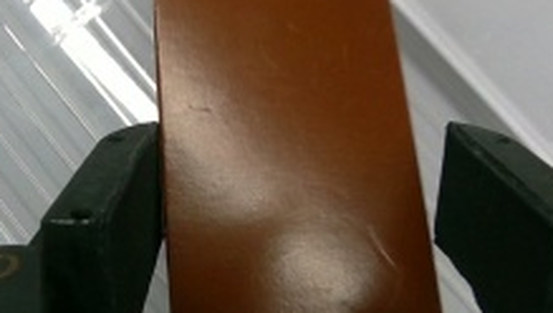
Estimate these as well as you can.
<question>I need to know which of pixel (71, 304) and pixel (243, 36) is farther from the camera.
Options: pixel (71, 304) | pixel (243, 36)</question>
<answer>pixel (243, 36)</answer>
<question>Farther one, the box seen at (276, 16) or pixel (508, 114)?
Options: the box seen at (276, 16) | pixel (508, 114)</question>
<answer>pixel (508, 114)</answer>
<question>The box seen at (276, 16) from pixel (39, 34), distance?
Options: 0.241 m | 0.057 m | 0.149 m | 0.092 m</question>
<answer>0.092 m</answer>
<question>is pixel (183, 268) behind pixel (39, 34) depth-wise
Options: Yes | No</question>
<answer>No</answer>
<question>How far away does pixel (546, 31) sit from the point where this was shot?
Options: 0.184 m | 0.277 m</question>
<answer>0.184 m</answer>
